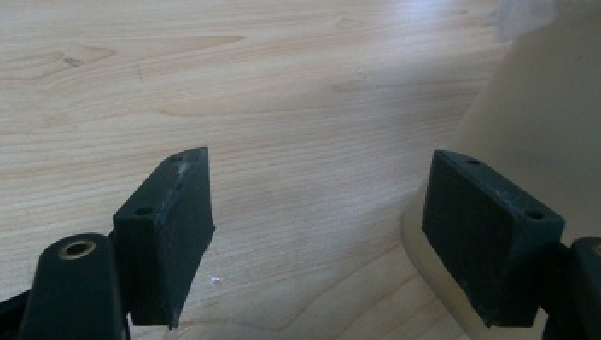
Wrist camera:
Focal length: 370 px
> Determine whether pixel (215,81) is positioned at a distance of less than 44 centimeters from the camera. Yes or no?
Yes.
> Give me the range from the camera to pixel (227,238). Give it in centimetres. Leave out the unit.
14.3
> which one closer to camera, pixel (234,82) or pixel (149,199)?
pixel (149,199)
